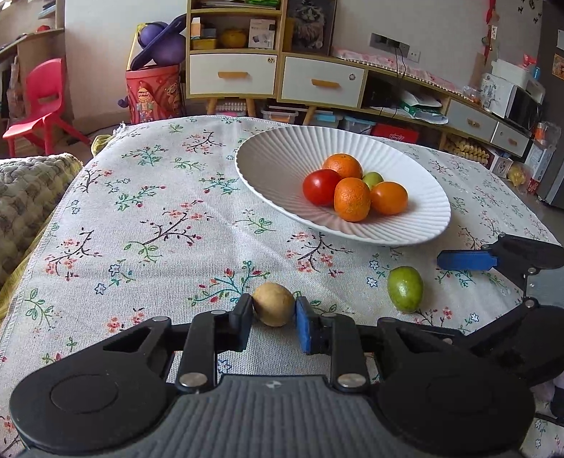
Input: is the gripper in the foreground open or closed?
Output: It's closed around a small round tan item.
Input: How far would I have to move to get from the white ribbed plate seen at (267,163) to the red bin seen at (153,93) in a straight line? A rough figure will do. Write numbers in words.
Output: one hundred two centimetres
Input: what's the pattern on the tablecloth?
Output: small flowers and leafy sprigs
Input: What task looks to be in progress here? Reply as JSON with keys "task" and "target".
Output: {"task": "moving produce from the table to the plate", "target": "white plate"}
